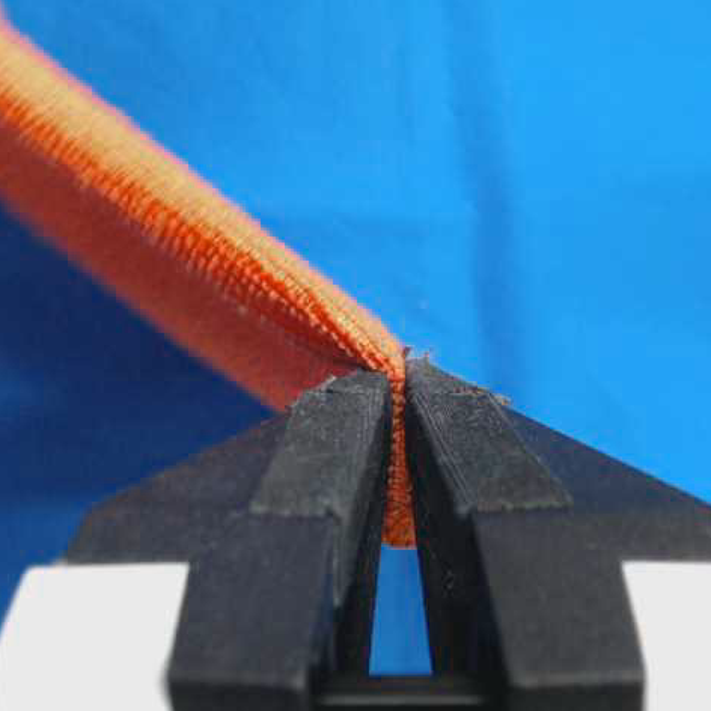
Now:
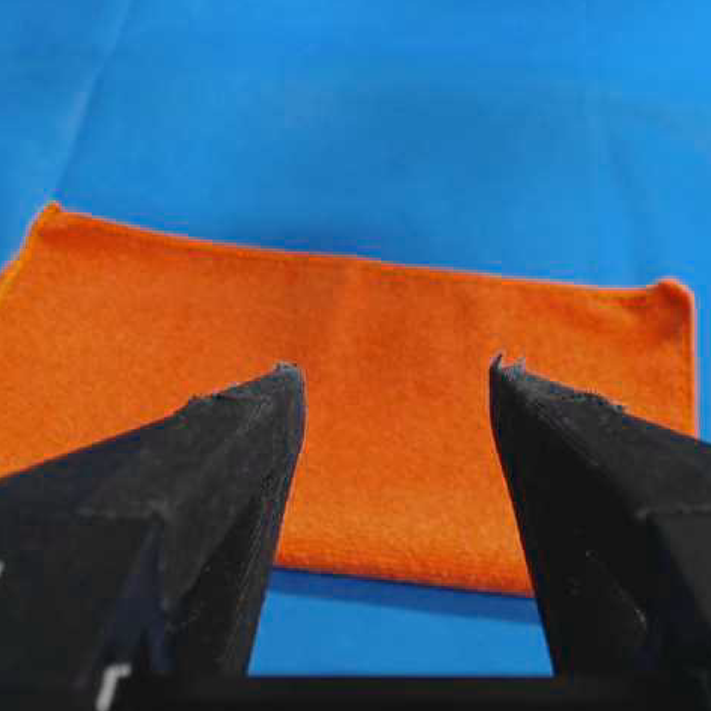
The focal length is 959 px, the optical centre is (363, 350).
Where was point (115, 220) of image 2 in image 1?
out of view
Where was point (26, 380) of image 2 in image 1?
out of view
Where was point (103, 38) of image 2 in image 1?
out of view
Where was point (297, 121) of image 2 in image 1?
out of view
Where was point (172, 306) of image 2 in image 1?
out of view
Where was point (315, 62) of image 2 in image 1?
out of view
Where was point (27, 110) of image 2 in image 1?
out of view
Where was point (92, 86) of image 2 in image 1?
out of view
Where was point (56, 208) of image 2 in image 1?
out of view
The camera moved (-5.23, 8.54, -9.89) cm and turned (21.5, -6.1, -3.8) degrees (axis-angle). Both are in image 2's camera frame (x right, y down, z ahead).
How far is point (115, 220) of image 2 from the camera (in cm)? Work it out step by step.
Same point in image 1: out of view, so can't triangulate
Depth by eye: about 44.2 cm
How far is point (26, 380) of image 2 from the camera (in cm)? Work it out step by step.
Same point in image 1: out of view, so can't triangulate
Depth by eye: about 38.6 cm
